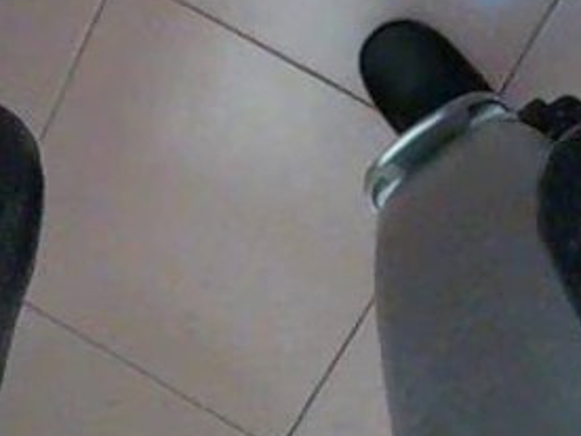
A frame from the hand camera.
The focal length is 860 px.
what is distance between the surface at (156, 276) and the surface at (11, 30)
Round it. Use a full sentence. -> The surface at (156, 276) and the surface at (11, 30) are 24 centimetres apart.
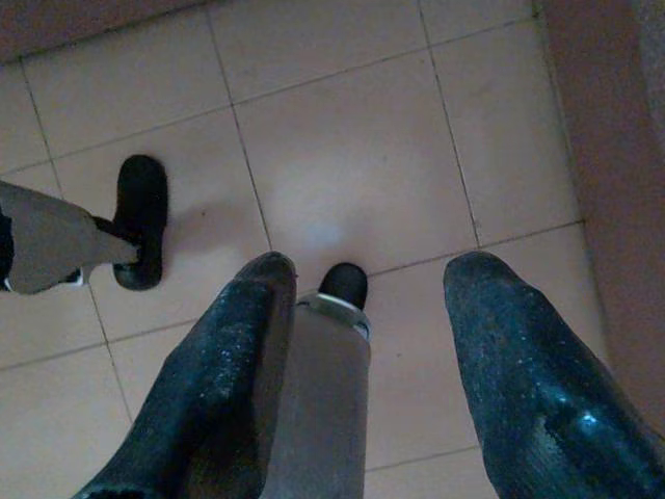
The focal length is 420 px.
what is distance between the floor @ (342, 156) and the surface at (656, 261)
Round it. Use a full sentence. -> The floor @ (342, 156) and the surface at (656, 261) are 39 centimetres apart.
